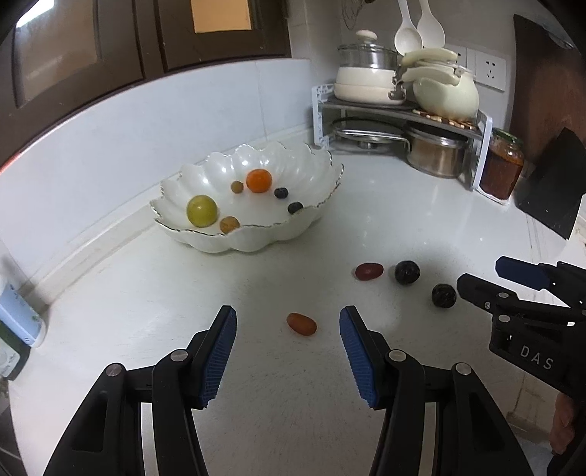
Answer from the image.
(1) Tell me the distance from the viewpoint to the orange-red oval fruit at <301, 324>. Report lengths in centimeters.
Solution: 20.2 cm
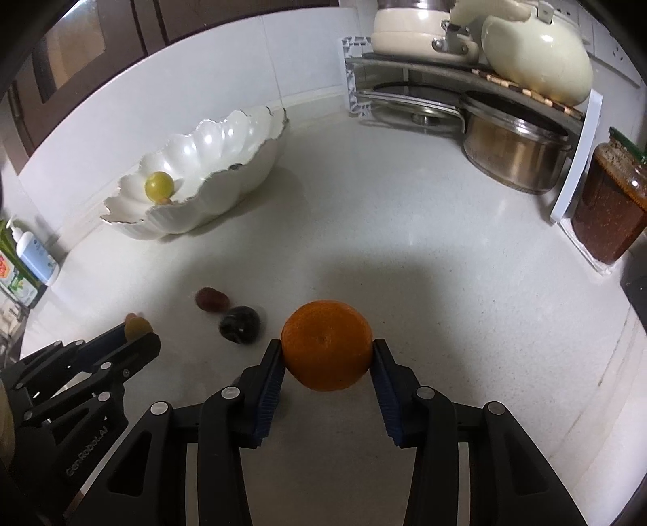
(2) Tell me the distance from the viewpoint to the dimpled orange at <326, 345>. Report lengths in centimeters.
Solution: 10.2 cm
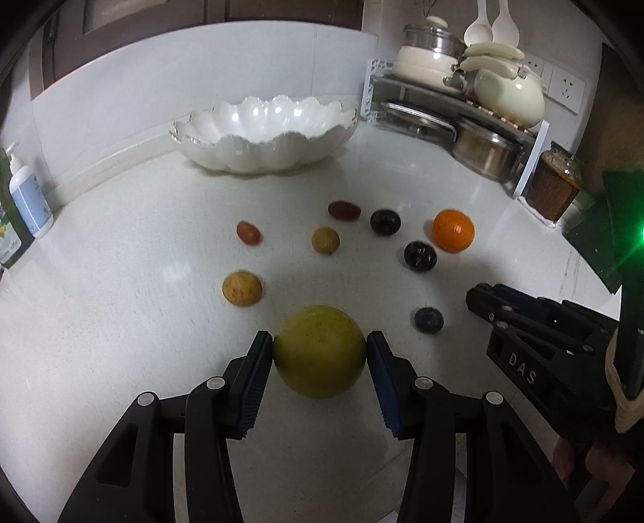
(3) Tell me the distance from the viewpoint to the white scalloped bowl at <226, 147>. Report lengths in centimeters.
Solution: 22.6 cm
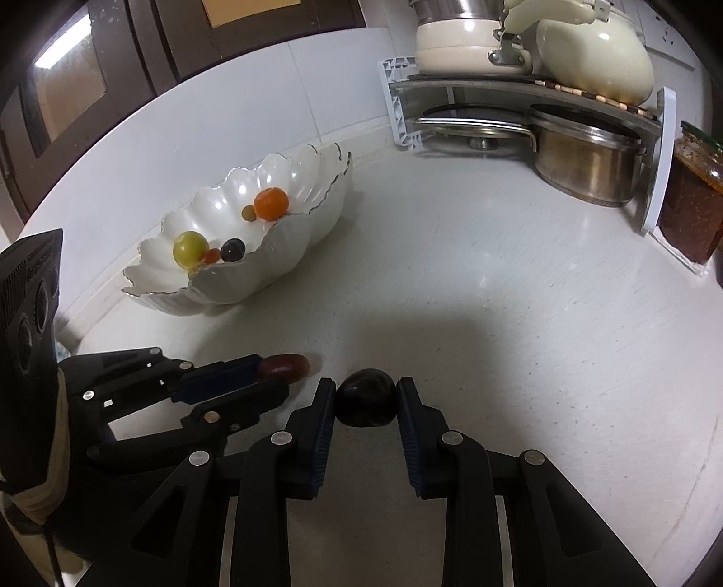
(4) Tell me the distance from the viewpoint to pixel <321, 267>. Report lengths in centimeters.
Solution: 24.2 cm
